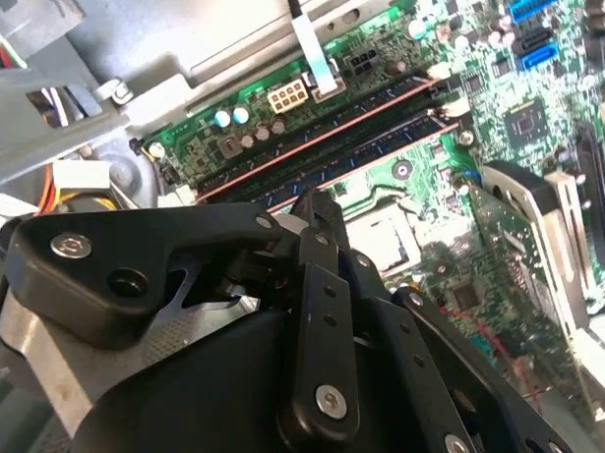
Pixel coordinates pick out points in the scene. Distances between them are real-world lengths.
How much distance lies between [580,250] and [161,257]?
258 mm

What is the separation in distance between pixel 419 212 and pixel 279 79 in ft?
0.371

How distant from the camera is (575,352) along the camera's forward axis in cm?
19.4

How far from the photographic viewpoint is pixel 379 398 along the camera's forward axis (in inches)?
3.00

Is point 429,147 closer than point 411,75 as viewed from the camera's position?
No

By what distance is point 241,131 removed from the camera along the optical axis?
0.693ft

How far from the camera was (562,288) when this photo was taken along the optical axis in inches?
7.03

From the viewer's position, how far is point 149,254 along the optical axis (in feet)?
0.252

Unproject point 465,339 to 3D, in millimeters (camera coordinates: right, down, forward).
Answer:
(44, 31, 105)

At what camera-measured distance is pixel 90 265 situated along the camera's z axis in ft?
0.221

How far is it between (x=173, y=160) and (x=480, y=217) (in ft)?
0.594

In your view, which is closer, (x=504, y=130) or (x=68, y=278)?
(x=68, y=278)

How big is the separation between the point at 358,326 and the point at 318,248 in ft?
0.083

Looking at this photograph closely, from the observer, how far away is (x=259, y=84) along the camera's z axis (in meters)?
0.202

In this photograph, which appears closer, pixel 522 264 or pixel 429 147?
pixel 522 264

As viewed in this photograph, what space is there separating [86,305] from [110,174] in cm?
19.5

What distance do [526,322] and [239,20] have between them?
25.0cm

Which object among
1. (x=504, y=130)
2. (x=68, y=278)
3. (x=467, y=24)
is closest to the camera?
(x=68, y=278)

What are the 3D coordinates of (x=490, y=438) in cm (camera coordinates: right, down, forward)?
(4.0, 4.5, 8.2)

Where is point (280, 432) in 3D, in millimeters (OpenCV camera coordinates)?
(-3, 33, 62)

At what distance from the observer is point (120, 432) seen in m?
0.051

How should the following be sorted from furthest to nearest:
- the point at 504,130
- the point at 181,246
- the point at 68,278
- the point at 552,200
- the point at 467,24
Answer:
the point at 504,130 → the point at 467,24 → the point at 552,200 → the point at 181,246 → the point at 68,278

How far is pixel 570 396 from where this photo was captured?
23.5 cm
